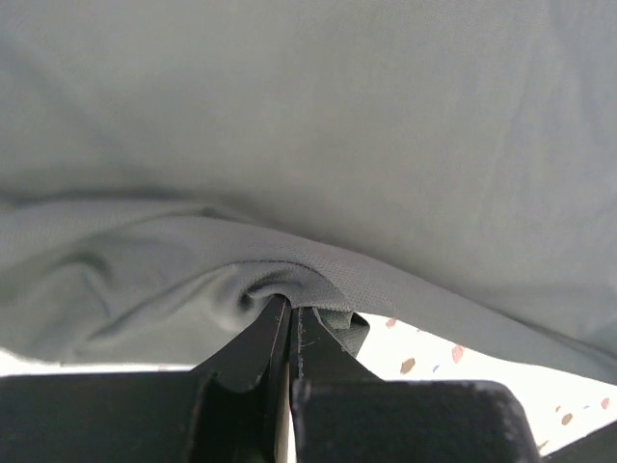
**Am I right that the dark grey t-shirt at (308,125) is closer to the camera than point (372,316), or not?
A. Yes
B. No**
A. Yes

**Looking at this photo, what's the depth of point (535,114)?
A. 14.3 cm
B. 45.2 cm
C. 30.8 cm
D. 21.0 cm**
D. 21.0 cm

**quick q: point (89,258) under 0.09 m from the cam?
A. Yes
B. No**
B. No

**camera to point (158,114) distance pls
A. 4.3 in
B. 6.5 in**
B. 6.5 in

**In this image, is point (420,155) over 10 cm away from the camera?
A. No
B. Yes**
B. Yes

